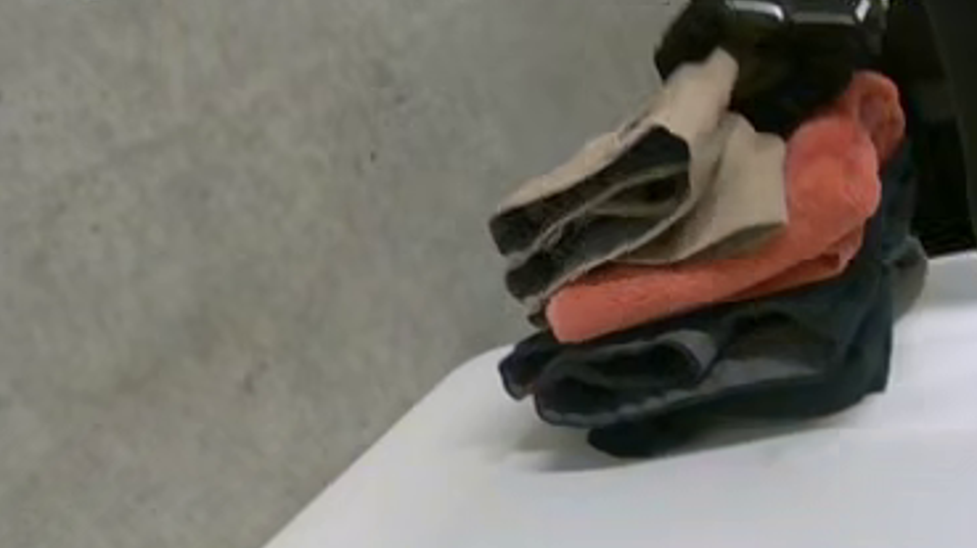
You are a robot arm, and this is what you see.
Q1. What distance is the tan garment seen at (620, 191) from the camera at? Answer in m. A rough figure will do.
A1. 0.57 m.

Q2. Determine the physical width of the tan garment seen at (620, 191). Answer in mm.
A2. 64 mm.

